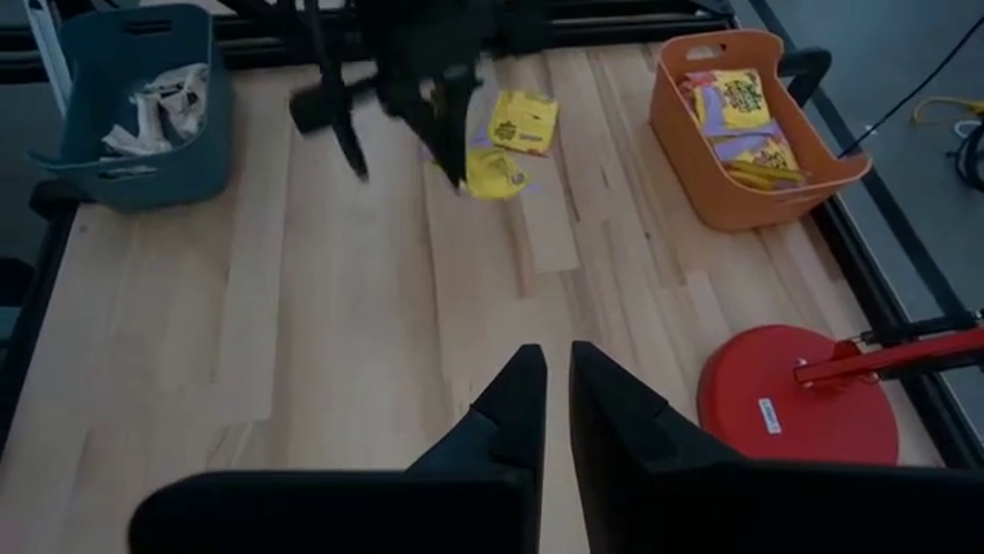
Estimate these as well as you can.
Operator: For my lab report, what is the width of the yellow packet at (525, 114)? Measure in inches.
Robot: 2.6
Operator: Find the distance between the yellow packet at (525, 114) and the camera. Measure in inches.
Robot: 21.5
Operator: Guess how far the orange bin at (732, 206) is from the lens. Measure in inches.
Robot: 17.6
